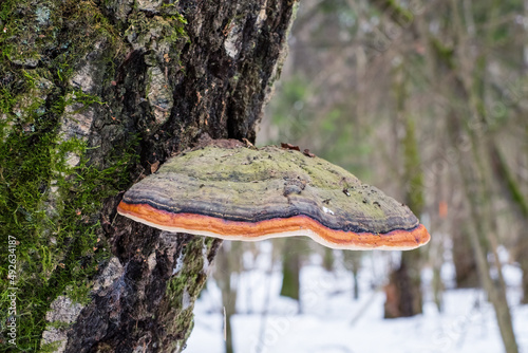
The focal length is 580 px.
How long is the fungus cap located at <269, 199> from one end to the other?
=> about 185 mm
